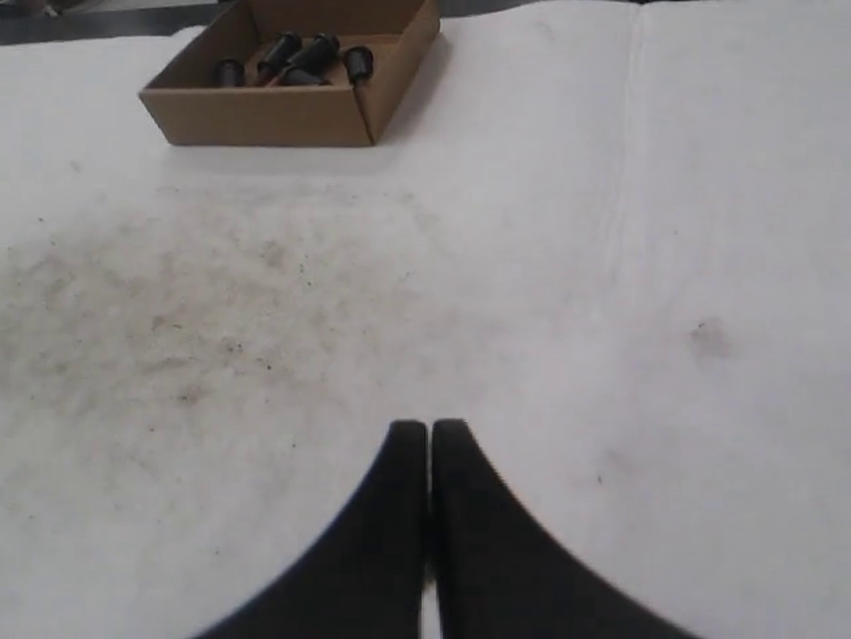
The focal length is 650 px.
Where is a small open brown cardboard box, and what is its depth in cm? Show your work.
Position in the image: (254, 125)
Endpoints: (158, 73), (415, 73)
Apparent size = 415 - 158 = 257 px
Actual size ≈ 17.1 cm
Distance from the camera = focal length * actual size / apparent size = 650 * 17.1 / 257 = 43.2 cm
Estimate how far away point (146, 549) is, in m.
0.236
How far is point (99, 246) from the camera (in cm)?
37.2
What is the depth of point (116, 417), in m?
0.282
